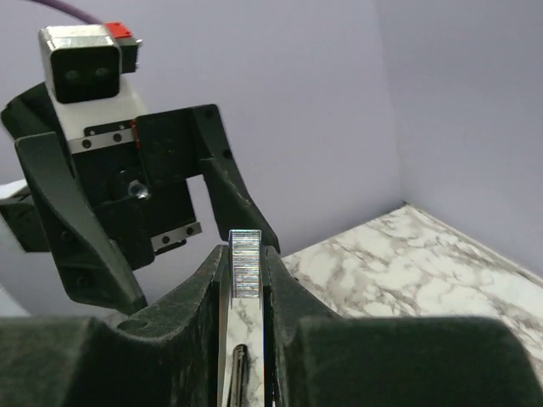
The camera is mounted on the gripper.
1. Distance from camera: which is greater, the spot at pixel (215, 63) or the spot at pixel (97, 95)?
The spot at pixel (215, 63).
2. How far into the scene is the spot at pixel (537, 105), counting from the camera (cm)? No need to be exact. Say it as you would aloud.
Fifty-three centimetres.
3. So how far away from us is the spot at pixel (332, 181) in this picture (cm)? No need to be exact. Say it as you would aloud.
Ninety centimetres.
4. Please tell me the depth of the spot at pixel (498, 198) as seen from the camera. Use cm. No need to be exact. Say it as you would aloud.
Sixty-seven centimetres.
